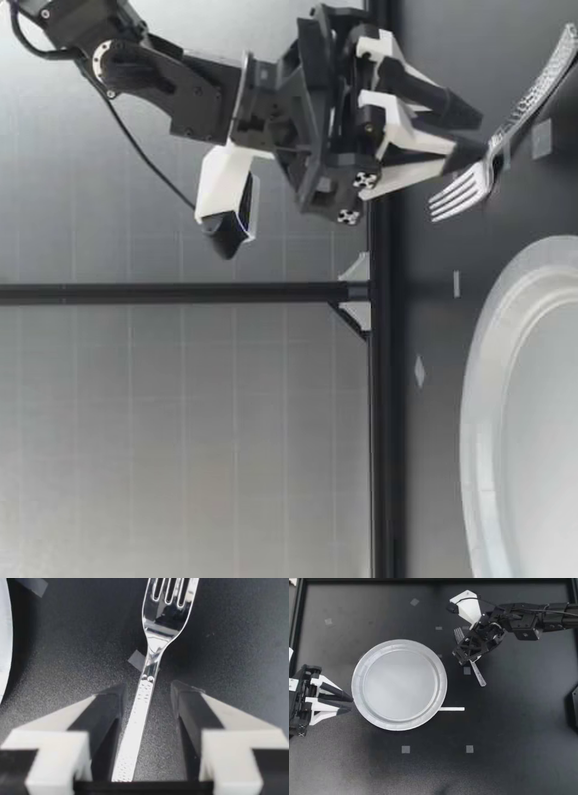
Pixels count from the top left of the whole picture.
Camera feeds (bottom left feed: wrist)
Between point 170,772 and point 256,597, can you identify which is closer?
point 256,597

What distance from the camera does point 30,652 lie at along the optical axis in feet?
0.59

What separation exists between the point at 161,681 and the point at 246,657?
0.05m

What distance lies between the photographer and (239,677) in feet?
0.56

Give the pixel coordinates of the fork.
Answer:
[158,641]

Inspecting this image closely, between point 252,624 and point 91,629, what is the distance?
0.300 feet

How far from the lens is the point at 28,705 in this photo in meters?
0.20

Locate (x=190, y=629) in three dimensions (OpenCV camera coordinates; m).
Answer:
(0.027, -0.035, 0.164)

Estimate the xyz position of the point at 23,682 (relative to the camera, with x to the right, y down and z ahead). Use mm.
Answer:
(-79, -5, 190)

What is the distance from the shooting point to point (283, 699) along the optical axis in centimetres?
17.3

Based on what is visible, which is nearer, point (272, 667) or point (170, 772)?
point (272, 667)

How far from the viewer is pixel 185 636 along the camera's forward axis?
16.6 cm

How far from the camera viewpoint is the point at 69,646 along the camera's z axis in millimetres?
175

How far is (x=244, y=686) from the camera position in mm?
172

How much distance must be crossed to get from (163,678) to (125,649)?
29mm

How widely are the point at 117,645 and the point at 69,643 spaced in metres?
0.03

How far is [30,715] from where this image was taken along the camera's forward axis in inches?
7.88
